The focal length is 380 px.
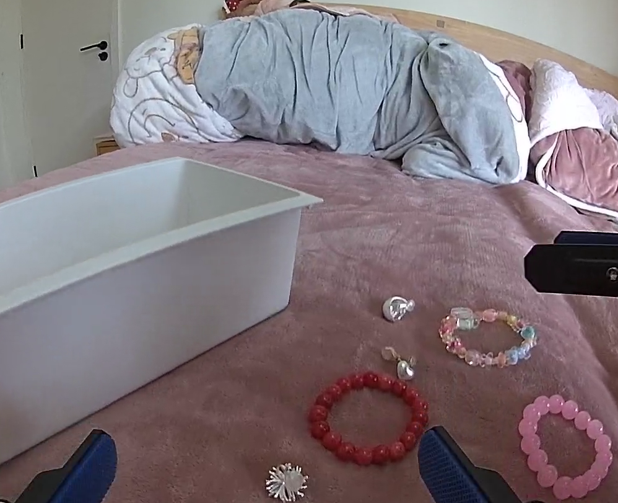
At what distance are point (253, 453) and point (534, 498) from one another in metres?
0.150

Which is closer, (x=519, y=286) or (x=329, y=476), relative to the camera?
(x=329, y=476)

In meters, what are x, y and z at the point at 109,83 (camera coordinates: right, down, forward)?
(-1.001, -0.947, 1.685)

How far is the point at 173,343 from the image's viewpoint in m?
0.219

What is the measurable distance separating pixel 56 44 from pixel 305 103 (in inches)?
71.84

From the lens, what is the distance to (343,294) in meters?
0.321

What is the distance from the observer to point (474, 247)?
419mm

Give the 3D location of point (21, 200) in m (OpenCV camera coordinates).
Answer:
(-0.227, -0.054, 0.242)

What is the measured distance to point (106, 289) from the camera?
0.165 m

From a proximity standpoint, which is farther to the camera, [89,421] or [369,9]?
[369,9]

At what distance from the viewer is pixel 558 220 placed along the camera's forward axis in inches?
20.37

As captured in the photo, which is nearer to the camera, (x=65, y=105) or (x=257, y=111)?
(x=257, y=111)

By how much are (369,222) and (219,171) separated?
21.8 centimetres

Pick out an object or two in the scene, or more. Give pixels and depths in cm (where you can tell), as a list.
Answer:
- white bin (87, 296): 15.6 cm
- silver charm (397, 308): 30.0 cm
- grey duvet (353, 85): 88.7 cm
- red bead bracelet (367, 418)
- pastel multicolour bracelet (488, 336)
- pink bead bracelet (565, 454)

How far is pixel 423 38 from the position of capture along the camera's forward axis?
90.0 cm

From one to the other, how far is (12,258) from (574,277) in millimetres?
364

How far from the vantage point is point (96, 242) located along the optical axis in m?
0.310

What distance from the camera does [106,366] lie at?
181 millimetres
